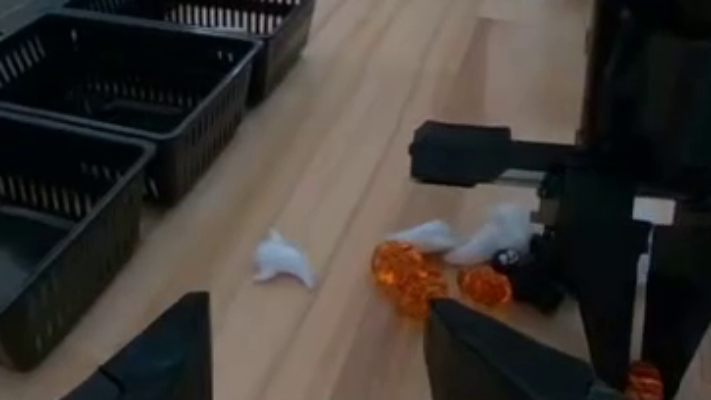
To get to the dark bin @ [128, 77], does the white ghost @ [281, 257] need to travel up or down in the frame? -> Up.
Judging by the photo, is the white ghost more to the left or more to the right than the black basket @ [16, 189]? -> Right.
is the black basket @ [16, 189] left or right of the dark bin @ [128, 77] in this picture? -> Left.
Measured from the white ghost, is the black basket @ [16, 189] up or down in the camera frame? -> Up.
